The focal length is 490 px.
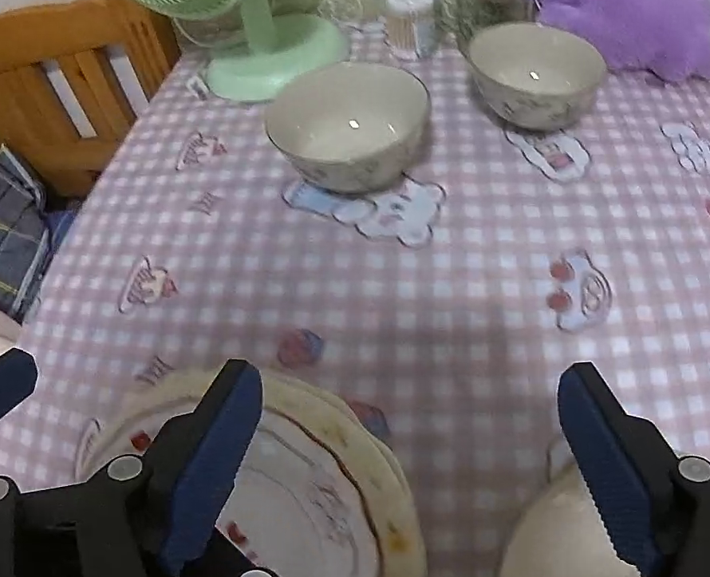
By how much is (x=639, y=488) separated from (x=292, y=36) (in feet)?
1.886

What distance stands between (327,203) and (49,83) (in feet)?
2.266

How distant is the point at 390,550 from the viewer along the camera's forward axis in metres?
0.217

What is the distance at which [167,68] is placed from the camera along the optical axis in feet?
2.073

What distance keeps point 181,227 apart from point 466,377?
0.268 meters

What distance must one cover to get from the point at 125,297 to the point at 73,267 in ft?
0.263

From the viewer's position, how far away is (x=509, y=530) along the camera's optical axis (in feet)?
0.815

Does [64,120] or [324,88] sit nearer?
[324,88]

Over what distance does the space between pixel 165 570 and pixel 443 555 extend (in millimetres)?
222

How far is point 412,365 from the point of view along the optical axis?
1.030ft

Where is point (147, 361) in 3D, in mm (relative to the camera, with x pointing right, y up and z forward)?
(-154, -57, 341)

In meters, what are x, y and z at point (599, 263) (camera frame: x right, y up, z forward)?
(0.180, 0.016, 0.331)

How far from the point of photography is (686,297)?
303 mm

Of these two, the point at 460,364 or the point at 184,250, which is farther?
the point at 184,250

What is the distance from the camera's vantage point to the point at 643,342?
0.293 meters

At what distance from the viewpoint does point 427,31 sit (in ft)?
1.541

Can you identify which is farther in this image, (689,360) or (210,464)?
(689,360)

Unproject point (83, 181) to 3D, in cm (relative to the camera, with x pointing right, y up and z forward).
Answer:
(-58.3, 21.0, 91.4)

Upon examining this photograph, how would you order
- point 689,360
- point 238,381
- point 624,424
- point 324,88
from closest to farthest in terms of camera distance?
1. point 624,424
2. point 238,381
3. point 689,360
4. point 324,88

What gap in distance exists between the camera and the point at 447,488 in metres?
0.268

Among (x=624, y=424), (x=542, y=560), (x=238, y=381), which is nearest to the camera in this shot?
(x=624, y=424)

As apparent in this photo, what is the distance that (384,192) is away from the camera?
399 mm

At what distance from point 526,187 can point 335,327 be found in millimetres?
193
